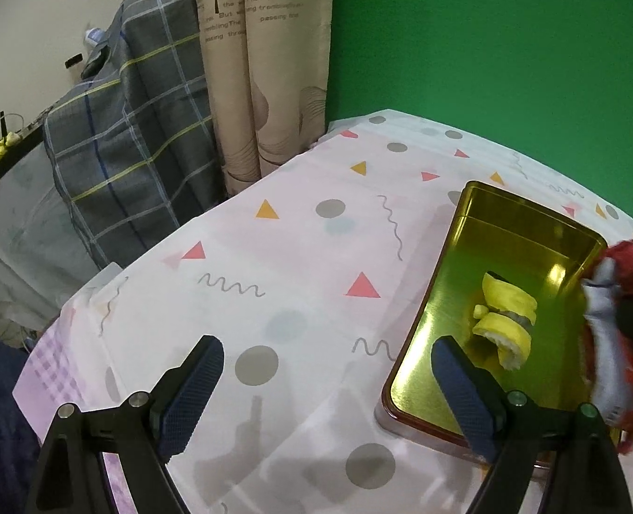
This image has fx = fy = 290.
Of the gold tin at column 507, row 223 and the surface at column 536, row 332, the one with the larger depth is the gold tin at column 507, row 223.
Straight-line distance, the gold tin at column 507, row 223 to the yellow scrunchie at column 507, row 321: 149 mm.
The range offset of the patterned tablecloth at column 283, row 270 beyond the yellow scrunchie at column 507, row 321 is 99 mm.
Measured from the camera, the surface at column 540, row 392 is 150 mm away.
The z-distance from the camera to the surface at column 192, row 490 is 130 mm.
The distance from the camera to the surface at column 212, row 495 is 130 mm.
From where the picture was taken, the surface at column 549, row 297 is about 203 mm away.
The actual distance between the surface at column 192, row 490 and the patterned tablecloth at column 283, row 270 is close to 195 mm.
